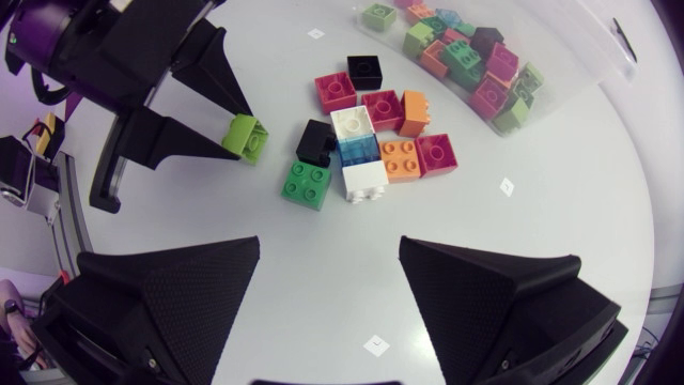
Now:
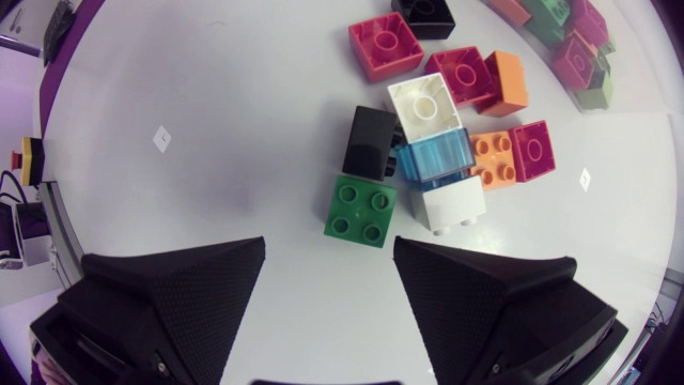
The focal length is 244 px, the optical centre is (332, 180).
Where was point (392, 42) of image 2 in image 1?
[339, 88]
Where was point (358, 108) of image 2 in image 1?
[310, 121]
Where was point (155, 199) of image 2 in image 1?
[168, 174]
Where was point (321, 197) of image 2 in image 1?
[284, 179]
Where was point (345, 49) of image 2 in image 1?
[313, 94]
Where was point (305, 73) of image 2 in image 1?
[286, 105]
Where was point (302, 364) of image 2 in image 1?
[250, 321]
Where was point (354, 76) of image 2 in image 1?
[316, 110]
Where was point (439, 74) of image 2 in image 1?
[364, 106]
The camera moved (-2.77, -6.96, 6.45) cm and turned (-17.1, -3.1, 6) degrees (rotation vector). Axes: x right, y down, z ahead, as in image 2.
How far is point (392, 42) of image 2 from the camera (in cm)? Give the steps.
Match in image 1: (339, 88)
Lens distortion: too large to triangulate
Depth ~ 11.7 cm
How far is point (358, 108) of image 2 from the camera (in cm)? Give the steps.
Match in image 1: (310, 121)
Lens distortion: small
Corrected for the turn = (310, 121) rotated by (17.1, 3.1, -6) degrees = (310, 38)
Shift in y = 38 - 108 = -70 px
Pixels from centre = 38 - 180 = -142 px
Depth = (focal length * move down - pixels from centre * move ahead) / shift = (244 * (-6.96) - (-142) * 6.45) / (-70) = (-1698.24 - (-915.9)) / (-70) = -782.34 / (-70) = 11.2 cm
